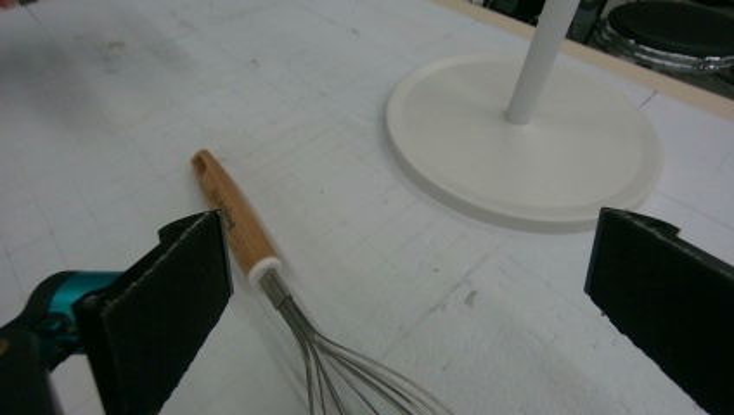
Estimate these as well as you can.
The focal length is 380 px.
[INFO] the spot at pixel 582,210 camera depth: 22.6 cm
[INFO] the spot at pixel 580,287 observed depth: 20.9 cm
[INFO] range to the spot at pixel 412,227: 23.6 cm
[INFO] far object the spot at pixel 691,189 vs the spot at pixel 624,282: the spot at pixel 691,189
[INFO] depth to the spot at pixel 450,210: 24.6 cm
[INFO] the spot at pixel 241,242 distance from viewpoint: 20.0 cm
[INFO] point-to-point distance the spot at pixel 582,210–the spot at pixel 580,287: 4.8 cm
